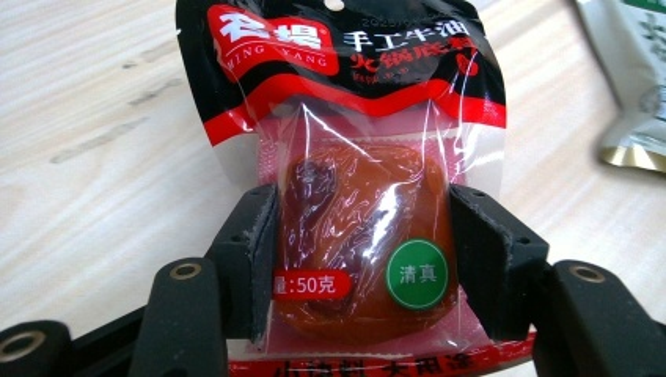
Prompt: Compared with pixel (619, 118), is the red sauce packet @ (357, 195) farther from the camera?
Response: No.

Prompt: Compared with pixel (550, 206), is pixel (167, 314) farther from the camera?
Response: No.

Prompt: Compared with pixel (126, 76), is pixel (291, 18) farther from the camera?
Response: No.

